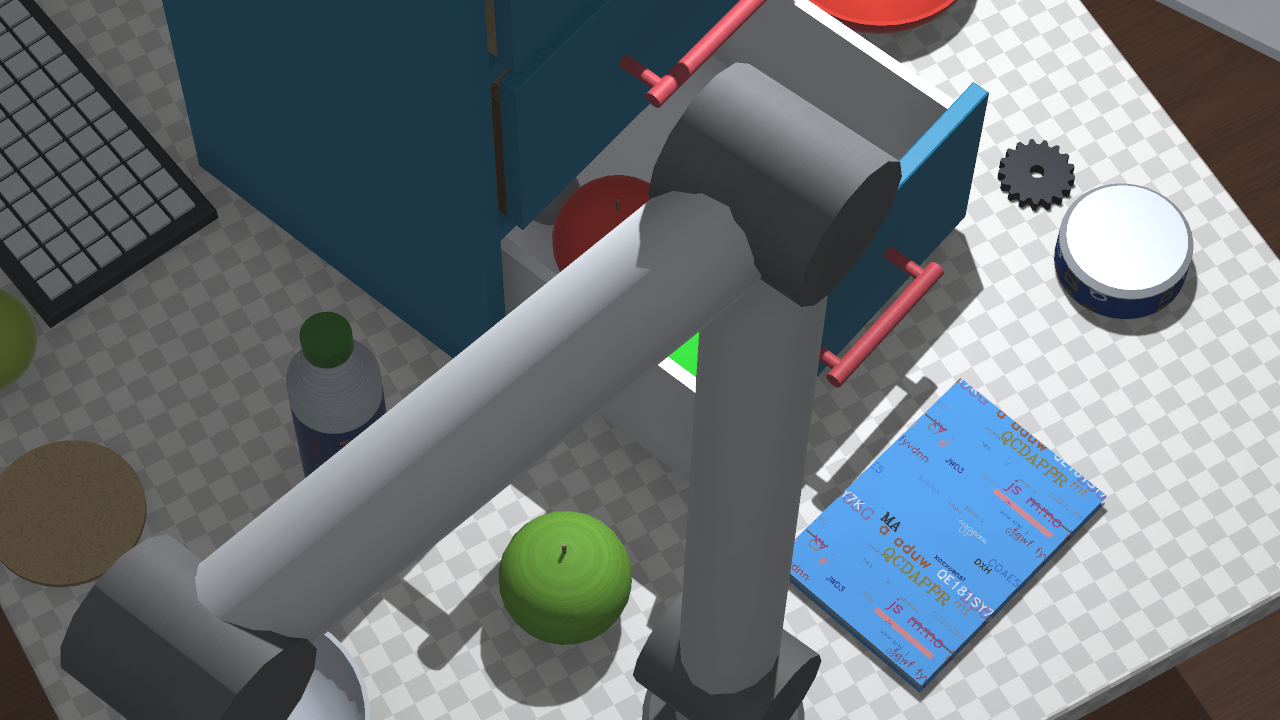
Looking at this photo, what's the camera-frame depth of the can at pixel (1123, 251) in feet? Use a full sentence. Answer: Relative to the camera, the can at pixel (1123, 251) sits at a depth of 6.4 feet.
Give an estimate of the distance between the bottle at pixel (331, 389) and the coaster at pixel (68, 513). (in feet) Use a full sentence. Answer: The real-world distance between the bottle at pixel (331, 389) and the coaster at pixel (68, 513) is approximately 0.7 feet.
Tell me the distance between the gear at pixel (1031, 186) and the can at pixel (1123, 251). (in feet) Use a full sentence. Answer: As the crow flies, the gear at pixel (1031, 186) to the can at pixel (1123, 251) is 0.3 feet.
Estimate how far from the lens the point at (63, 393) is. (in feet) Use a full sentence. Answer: The point at (63, 393) has a depth from the camera of 6.3 feet.
